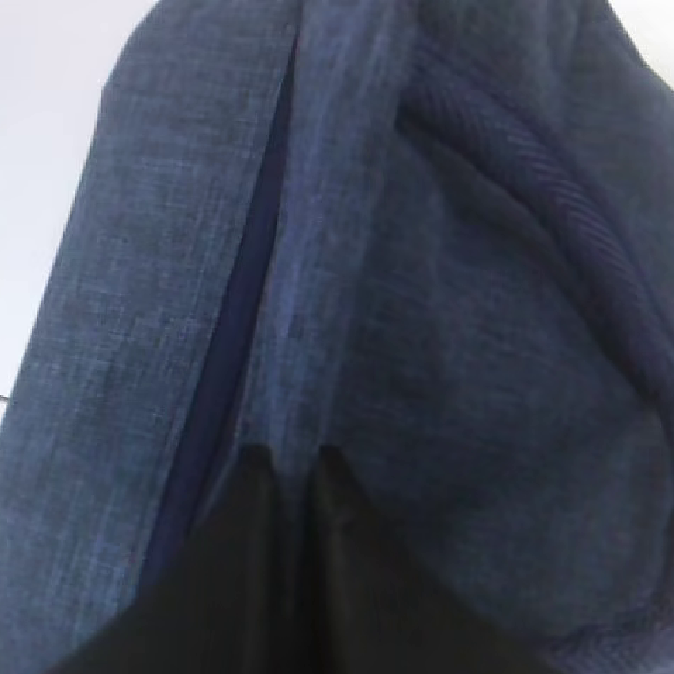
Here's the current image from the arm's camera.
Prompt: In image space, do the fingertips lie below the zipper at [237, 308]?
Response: yep

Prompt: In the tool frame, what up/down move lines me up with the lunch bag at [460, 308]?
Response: up: 3.1 centimeters

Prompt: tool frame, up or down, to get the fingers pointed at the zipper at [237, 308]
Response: up

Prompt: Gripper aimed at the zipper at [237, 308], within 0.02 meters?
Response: nope

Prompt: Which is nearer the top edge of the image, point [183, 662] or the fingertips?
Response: the fingertips

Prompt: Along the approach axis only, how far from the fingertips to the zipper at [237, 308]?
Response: approx. 0.6 centimeters

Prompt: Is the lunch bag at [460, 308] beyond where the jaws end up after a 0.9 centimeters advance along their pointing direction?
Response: yep

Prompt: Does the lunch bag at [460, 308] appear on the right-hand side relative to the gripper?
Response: yep

